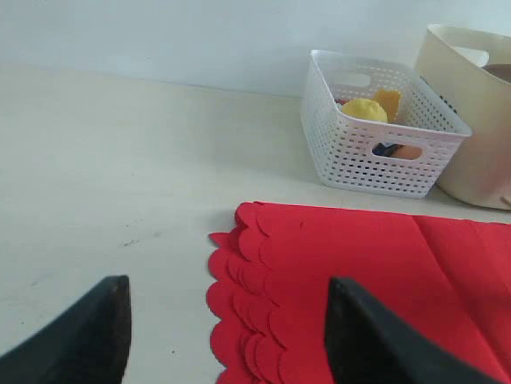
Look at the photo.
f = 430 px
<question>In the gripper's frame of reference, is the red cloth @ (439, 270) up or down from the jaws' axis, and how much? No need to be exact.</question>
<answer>It's 13 cm down.</answer>
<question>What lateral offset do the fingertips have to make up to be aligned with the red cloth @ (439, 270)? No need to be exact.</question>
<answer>Best guess: 19 cm right.</answer>
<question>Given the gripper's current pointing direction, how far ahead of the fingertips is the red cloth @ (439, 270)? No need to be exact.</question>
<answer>It's 24 cm.</answer>
